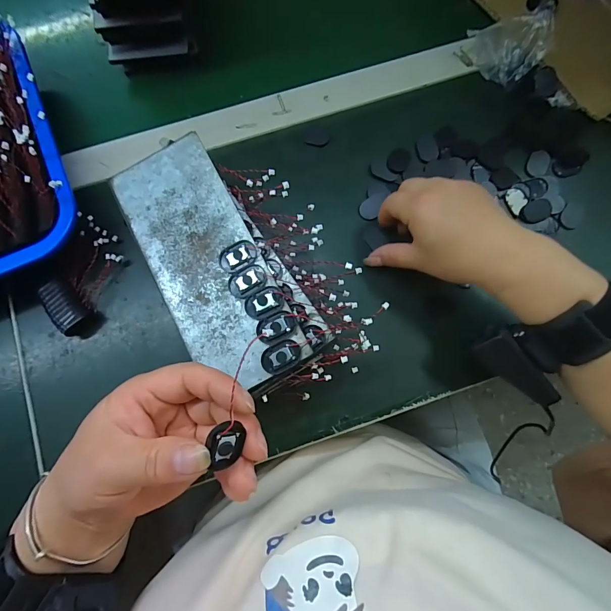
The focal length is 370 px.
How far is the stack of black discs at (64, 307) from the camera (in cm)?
32.6
